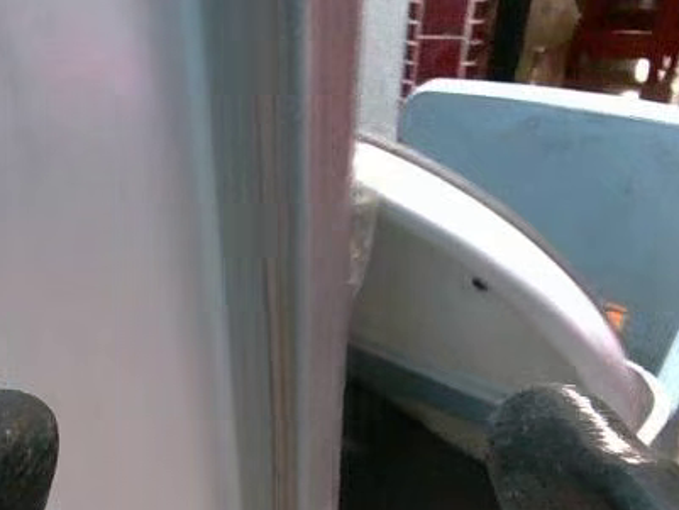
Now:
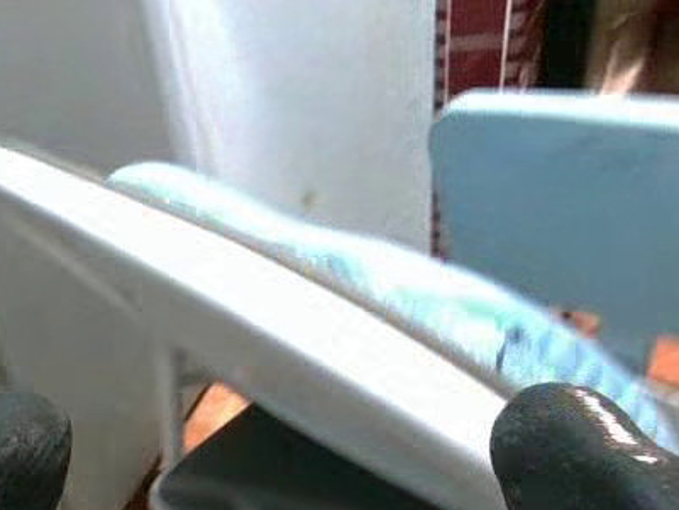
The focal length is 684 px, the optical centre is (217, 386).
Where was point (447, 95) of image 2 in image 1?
[413, 82]
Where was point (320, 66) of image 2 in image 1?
hidden
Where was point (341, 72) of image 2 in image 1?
hidden
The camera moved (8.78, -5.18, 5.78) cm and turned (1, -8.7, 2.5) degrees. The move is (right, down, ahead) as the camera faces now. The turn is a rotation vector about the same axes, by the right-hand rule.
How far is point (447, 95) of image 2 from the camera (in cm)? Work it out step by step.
Same point in image 1: (413, 82)
Lens distortion: small
Corrected for the turn = (413, 82) rotated by (-1, 8.7, -2.5) degrees = (515, 69)
Disparity in x = 515 - 447 = 68 px
Pixels from centre = 515 - 217 = 298 px
Depth = (focal length * move right - pixels from centre * move ahead) / disparity = (684 * 8.78 - 298 * 5.78) / 68 = (6005.52 - 1722.44) / 68 = 4283.08 / 68 = 63.0 cm
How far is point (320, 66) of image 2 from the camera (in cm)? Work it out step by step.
Same point in image 1: hidden, so can't triangulate
Estimated depth ≈ 70.9 cm
